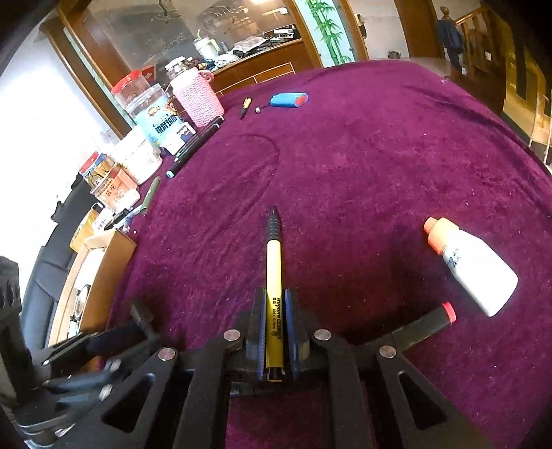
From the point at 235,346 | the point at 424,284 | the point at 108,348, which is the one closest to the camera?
the point at 235,346

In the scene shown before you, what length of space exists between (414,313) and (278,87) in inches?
20.38

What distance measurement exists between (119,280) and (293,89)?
0.463 m

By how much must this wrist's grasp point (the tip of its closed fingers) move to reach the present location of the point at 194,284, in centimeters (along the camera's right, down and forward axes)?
(-6.7, 0.3, 3.9)

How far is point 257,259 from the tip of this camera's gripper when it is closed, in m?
0.036

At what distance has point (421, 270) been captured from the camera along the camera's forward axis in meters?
0.103

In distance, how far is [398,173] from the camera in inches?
5.92

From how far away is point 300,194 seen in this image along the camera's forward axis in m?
0.180

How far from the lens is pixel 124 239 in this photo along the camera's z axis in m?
0.221

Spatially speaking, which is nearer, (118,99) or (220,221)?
(220,221)

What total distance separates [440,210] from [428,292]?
0.209ft

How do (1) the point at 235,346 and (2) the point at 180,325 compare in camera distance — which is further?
(2) the point at 180,325

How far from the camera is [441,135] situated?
153 millimetres

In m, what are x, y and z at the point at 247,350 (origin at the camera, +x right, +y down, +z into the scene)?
(-0.010, 0.042, 0.072)

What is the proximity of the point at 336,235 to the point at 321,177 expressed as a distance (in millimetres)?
66

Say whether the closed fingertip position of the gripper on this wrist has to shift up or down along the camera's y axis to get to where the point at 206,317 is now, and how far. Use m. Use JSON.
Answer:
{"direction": "down", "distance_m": 0.022}

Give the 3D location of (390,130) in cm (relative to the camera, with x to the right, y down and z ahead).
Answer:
(13.0, -11.8, 18.6)

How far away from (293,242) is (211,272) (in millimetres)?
71

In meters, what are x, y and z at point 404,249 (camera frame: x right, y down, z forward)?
(0.084, 0.007, 0.116)

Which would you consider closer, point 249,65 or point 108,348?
point 108,348

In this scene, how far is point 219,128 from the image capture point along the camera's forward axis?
0.377 metres

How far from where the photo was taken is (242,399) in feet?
0.329

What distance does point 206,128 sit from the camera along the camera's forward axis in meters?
0.377

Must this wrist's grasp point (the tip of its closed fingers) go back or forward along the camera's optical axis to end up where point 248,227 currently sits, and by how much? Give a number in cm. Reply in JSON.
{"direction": "forward", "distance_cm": 5.1}

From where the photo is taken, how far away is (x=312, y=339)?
7.5cm

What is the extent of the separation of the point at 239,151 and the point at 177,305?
0.214 m

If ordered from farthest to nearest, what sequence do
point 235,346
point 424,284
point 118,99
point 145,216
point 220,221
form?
point 118,99, point 145,216, point 220,221, point 424,284, point 235,346
